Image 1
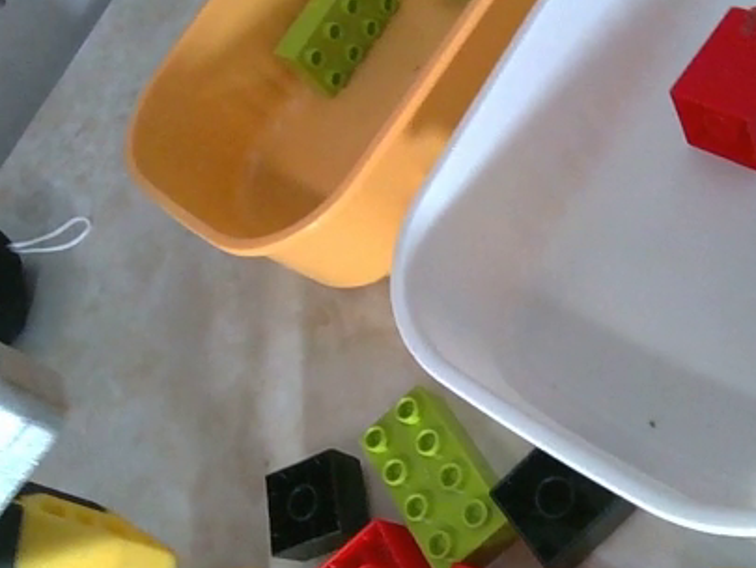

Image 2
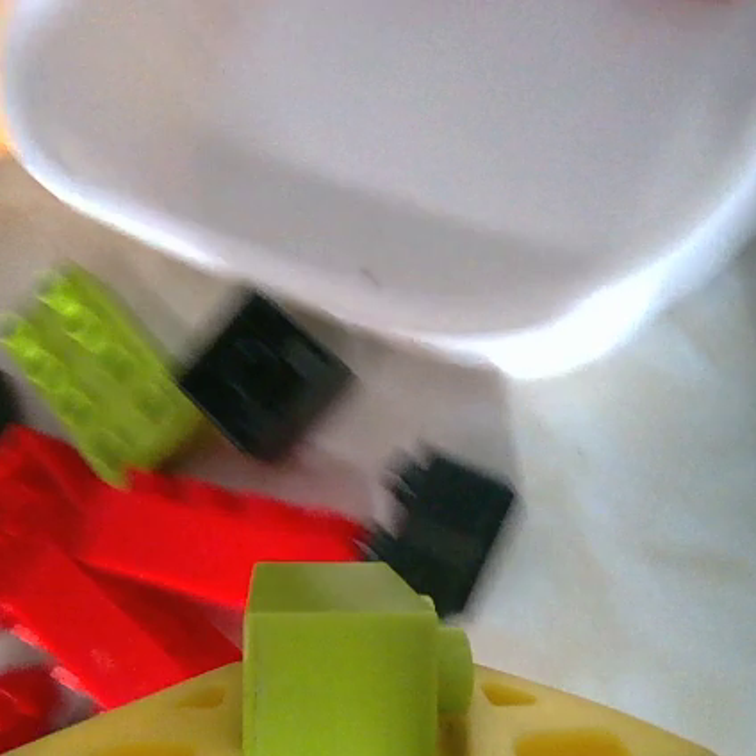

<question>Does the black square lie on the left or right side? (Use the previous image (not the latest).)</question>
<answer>Right</answer>
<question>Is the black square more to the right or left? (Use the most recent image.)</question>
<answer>Left</answer>
